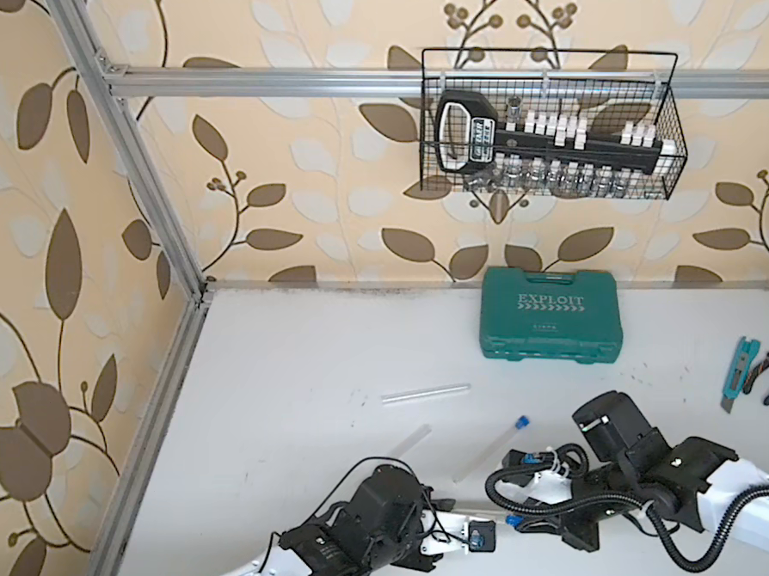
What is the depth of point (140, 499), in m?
0.965
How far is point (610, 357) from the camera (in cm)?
108.1
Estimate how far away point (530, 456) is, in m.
0.684
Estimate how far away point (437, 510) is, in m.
0.759
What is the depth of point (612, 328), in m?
1.097
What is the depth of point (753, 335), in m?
1.143
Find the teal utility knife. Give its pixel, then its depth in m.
(744, 354), 1.112 m
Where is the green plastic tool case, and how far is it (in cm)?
(586, 326), 111.0 cm
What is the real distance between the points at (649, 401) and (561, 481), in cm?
42.6
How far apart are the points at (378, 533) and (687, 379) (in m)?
0.654
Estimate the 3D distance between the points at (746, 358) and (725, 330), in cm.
7.3
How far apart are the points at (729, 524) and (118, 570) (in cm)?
81.6
